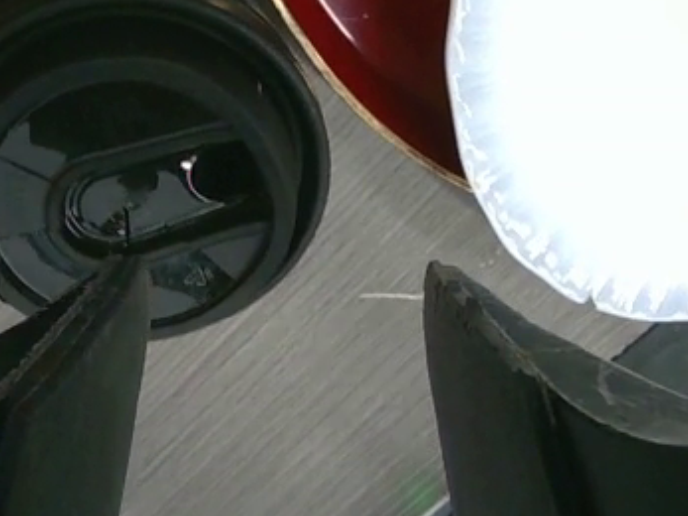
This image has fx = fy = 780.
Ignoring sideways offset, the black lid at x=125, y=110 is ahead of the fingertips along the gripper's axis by 0.027m.
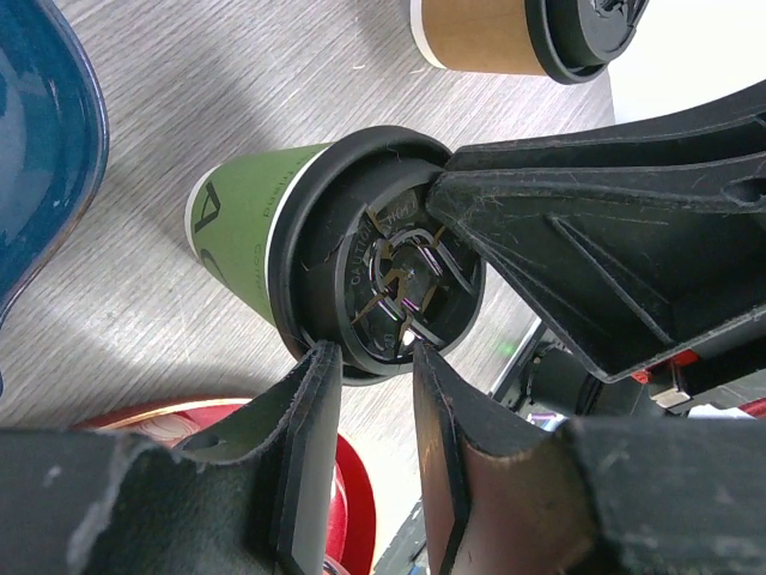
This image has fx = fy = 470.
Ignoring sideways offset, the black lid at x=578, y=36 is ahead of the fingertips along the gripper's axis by 0.150m.
